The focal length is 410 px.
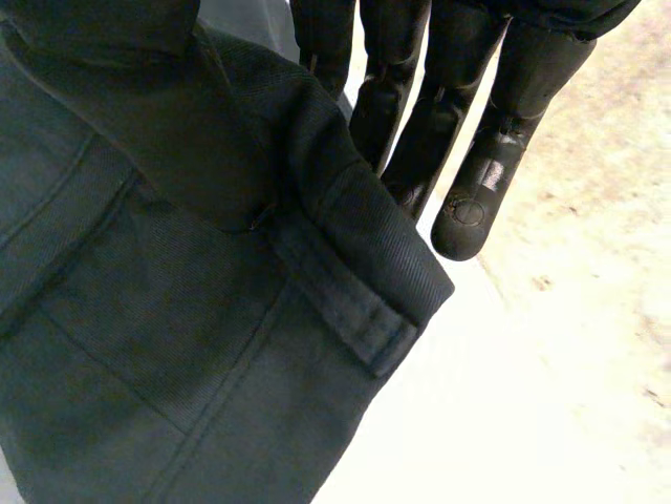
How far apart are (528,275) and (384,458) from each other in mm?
495

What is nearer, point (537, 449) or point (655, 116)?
point (537, 449)

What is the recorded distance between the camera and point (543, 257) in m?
0.656

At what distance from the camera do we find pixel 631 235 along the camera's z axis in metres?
0.590

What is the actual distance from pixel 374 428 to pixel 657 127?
0.587 metres

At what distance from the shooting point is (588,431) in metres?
0.627

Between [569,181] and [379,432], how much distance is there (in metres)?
0.533

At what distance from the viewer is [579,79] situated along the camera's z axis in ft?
2.034

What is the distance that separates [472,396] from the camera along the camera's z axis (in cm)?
41.4

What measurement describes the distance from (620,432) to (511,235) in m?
0.329

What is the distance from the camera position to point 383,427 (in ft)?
0.960

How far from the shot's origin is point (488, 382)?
45.9 centimetres

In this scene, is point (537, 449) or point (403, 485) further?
point (537, 449)

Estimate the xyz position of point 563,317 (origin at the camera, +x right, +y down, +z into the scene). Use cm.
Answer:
(36.3, 10.8, 64.3)

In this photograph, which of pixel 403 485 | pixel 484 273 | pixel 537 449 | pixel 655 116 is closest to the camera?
pixel 403 485

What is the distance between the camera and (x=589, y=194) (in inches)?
24.32

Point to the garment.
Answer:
[158,316]

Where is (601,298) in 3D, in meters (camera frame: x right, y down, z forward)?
(0.403, 0.075, 0.613)
